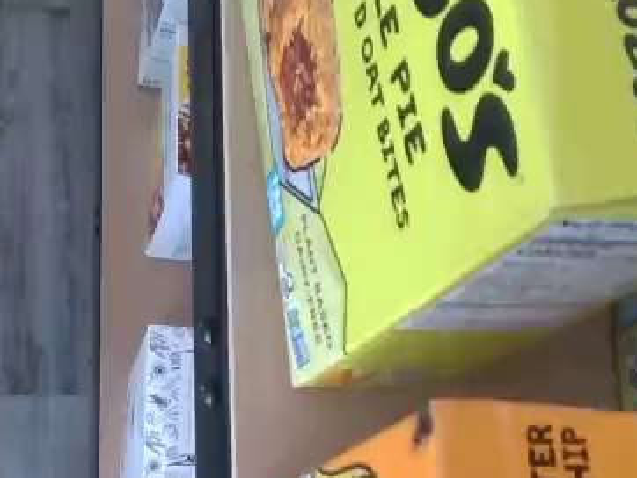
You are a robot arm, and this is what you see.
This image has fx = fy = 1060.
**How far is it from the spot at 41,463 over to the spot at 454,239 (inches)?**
Around 33.0 inches.

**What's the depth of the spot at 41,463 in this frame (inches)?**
38.3 inches.

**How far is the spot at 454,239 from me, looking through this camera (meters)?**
Close to 0.214 meters.

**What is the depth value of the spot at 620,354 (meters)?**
The spot at 620,354 sits about 0.342 meters away.

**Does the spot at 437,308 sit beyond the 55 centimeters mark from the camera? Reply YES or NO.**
NO

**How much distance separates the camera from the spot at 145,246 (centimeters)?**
98.9 centimeters or so.

